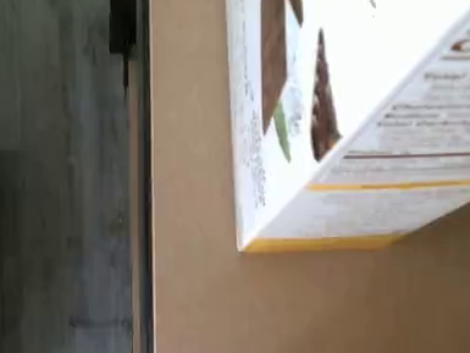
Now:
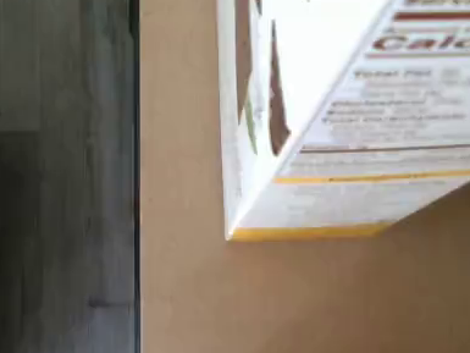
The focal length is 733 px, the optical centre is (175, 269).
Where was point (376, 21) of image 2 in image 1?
[461, 23]
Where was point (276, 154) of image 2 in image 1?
[318, 159]
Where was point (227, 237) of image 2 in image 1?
[240, 248]
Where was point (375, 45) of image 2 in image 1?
[453, 47]
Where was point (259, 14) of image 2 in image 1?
[299, 23]
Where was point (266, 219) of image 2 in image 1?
[286, 228]
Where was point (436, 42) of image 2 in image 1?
out of view
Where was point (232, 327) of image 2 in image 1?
[245, 338]
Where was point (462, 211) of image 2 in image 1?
[466, 224]
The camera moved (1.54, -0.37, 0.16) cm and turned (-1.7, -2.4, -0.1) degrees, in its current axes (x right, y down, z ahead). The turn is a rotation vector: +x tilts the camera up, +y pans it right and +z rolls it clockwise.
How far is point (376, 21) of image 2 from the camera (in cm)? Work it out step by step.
In image 1: (461, 23)
Lens distortion: small
With the camera's turn undone = (461, 23) rotated by (1.7, 2.4, 0.1) degrees = (501, -6)
Shift in x = 501 - 376 = 125 px
Pixels from centre = 501 - 175 = 326 px
Depth = (focal length × move right - pixels from centre × move ahead) / shift = (733 × 1.54 - 326 × 0.16) / 125 = (1128.82 - 52.16) / 125 = 1076.66 / 125 = 8.6 cm
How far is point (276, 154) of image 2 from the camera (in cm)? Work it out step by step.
In image 1: (318, 159)
Lens distortion: small
With the camera's turn undone = (318, 159) rotated by (1.7, 2.4, 0.1) degrees = (351, 136)
Shift in x = 351 - 276 = 75 px
Pixels from centre = 351 - 175 = 176 px
Depth = (focal length × move right - pixels from centre × move ahead) / shift = (733 × 1.54 - 176 × 0.16) / 75 = (1128.82 - 28.16) / 75 = 1100.66 / 75 = 14.7 cm
